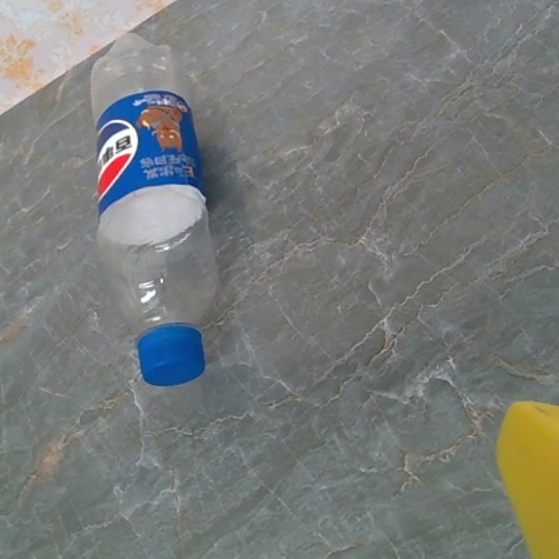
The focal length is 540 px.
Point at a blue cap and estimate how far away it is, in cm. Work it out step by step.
Location: (170, 348)
Edge pixels: (140, 359), (202, 350)
Span in the image = √((202 − 140)² + (359 − 350)²) = 63 px
Physical span ≈ 2.9 cm
Depth = focal length × physical span ÷ span in the image = 540 × 2.9 ÷ 63 = 24.9 cm
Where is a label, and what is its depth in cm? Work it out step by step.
Location: (148, 145)
Edge pixels: (99, 157), (196, 138)
Span in the image = √((196 − 99)² + (157 − 138)²) = 99 px
Physical span ≈ 5.7 cm
Depth = focal length × physical span ÷ span in the image = 540 × 5.7 ÷ 99 = 31.1 cm
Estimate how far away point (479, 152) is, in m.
0.257
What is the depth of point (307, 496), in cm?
22.2
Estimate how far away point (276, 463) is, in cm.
23.5
